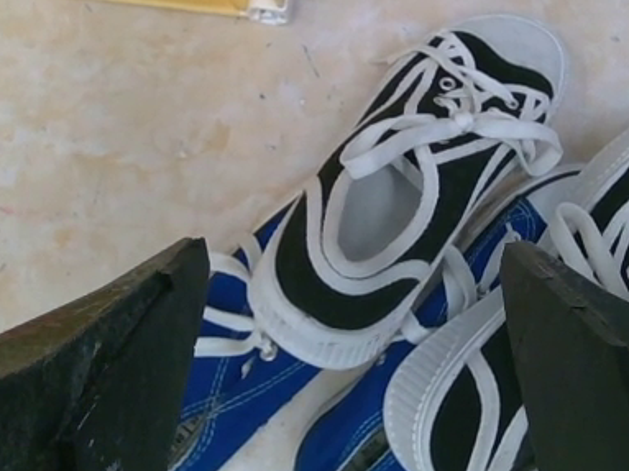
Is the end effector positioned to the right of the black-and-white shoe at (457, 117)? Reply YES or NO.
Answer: NO
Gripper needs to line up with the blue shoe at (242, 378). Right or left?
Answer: left
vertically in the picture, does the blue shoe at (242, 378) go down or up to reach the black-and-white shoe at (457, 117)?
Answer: up
